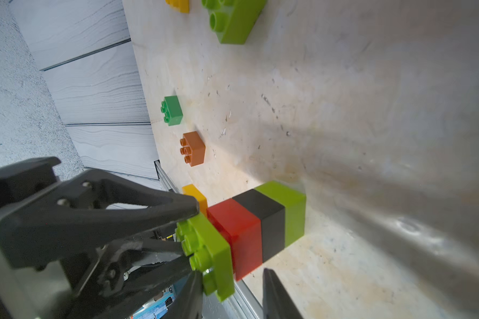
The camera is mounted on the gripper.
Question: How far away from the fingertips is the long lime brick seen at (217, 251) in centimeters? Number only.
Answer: 2.2

